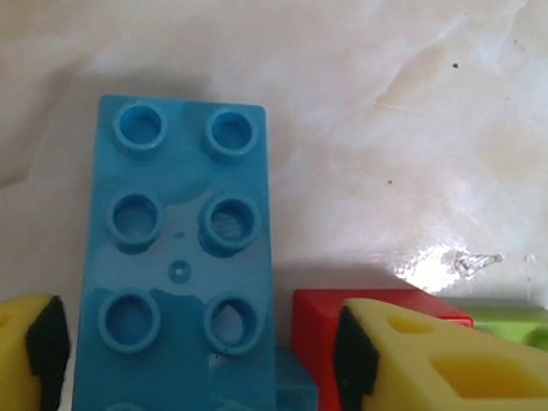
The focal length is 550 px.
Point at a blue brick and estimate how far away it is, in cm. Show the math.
Pixel: (175, 359)
Edge pixels: (85, 274), (270, 274)
Apparent size = 270 − 85 = 185 px
Physical size ≈ 3.0 cm
Depth = focal length × physical size / apparent size = 550 × 3.0 / 185 = 8.9 cm
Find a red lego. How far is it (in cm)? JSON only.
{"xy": [317, 306], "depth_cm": 11.4}
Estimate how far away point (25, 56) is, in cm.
11.6
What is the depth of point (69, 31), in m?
0.117
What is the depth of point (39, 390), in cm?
8.0
